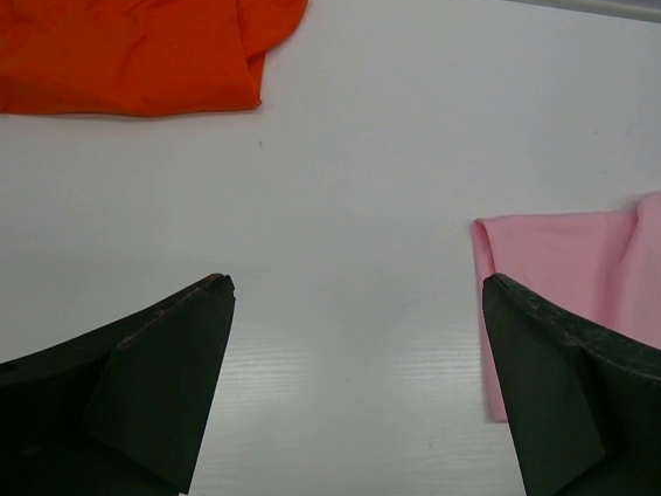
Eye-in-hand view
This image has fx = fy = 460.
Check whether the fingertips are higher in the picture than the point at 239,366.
yes
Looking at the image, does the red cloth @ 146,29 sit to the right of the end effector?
no
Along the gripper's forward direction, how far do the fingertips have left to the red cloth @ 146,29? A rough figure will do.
33 centimeters
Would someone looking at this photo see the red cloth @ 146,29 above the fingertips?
yes
